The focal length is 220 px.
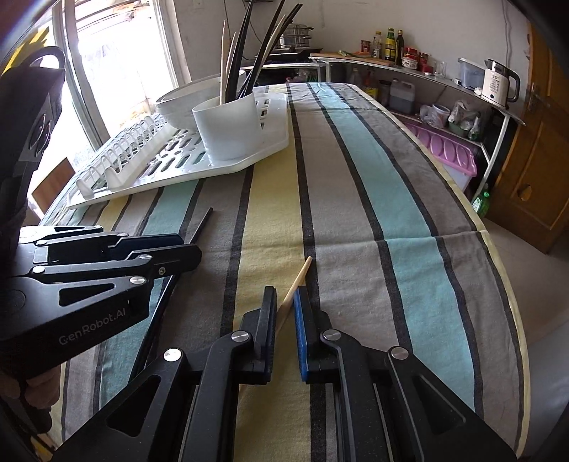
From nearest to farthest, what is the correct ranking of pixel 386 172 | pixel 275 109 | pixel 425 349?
pixel 425 349 → pixel 386 172 → pixel 275 109

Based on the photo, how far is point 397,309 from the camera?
4.54 inches

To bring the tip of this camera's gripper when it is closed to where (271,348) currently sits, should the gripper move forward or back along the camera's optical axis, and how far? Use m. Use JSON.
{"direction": "back", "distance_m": 0.051}

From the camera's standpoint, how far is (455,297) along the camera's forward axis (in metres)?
0.111

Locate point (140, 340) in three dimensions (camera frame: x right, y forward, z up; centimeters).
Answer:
(-9.7, 11.4, -7.0)

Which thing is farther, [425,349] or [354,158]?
[354,158]

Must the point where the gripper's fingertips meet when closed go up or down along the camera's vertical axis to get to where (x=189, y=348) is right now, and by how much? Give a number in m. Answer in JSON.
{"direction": "down", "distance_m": 0.030}

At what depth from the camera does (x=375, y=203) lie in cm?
17.1

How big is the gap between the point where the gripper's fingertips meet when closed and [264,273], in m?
0.022

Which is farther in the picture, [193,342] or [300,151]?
[300,151]

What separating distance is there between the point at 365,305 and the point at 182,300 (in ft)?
0.387

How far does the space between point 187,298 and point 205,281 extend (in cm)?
1.7

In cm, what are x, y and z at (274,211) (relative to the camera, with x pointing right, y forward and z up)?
(-0.7, 17.6, 2.2)

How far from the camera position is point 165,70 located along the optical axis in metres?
0.980

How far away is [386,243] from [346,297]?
0.052 meters

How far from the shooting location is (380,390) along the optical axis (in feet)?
0.193

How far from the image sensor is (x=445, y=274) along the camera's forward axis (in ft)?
0.404

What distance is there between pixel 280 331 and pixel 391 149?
23.3 cm

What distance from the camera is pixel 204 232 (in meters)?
0.170

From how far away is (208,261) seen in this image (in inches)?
5.96

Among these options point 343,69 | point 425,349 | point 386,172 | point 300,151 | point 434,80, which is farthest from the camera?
point 343,69

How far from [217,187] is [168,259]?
0.106 m

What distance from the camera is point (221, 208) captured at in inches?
7.32

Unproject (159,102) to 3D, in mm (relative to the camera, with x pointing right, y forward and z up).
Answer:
(-182, 239, 200)

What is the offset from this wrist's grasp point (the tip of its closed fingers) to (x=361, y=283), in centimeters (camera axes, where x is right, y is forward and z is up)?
(4.8, 0.1, 0.8)

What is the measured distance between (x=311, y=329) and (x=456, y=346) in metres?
0.100

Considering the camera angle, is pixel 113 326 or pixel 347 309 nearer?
pixel 113 326
